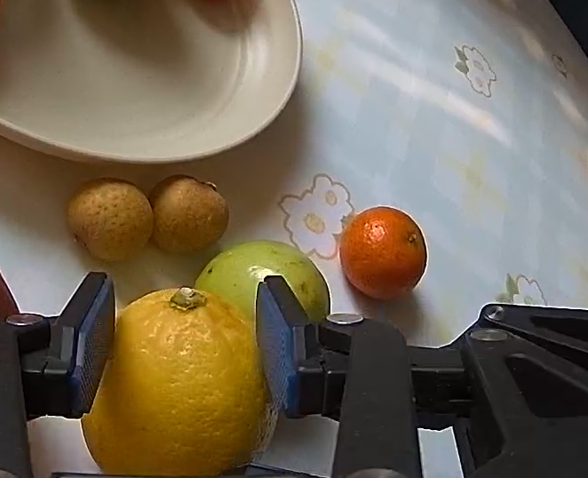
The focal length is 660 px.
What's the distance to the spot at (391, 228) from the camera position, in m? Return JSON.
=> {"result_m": 0.265}
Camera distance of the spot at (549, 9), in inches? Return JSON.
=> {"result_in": 23.0}
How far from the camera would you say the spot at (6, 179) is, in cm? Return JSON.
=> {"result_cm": 20.8}
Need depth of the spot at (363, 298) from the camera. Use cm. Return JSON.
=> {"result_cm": 28.0}
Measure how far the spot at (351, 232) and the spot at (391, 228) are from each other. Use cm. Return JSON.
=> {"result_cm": 1.7}
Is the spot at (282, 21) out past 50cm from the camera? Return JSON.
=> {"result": false}
